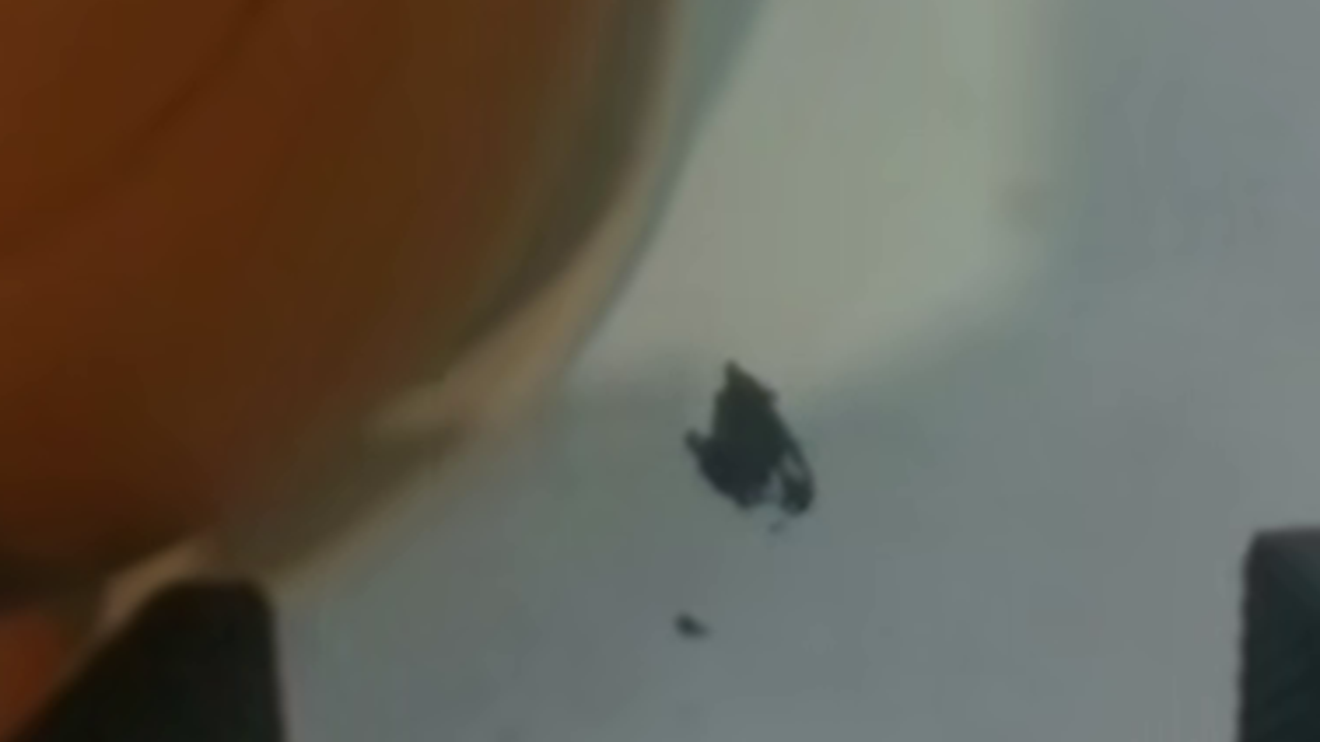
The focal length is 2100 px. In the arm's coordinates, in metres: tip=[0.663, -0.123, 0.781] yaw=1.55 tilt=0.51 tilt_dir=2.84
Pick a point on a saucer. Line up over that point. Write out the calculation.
Saucer: at (505, 372)
Where the gripper would land: (633, 583)
Gap right in the picture ≈ -0.009 m
Gap up in the picture ≈ 0.015 m
Picture right, in the arm's axes = (cos(yaw), sin(yaw)) = (cos(1.55), sin(1.55)) = (0.021, 1.000)
Picture up, in the arm's axes = (-sin(yaw), cos(yaw)) = (-1.000, 0.021)
Move = gap right × picture right + gap up × picture up = -0.009 × (0.021, 1.000) + 0.015 × (-1.000, 0.021) = (-0.015, -0.009) m
Goal = tip + move = (0.663, -0.123) + (-0.015, -0.009) = (0.648, -0.132) m
Distance to move = √((-0.015)² + (-0.009)²) = 0.017 m
Lined up to begin with (within 0.02 m)? 0.017 < 0.02, so yes
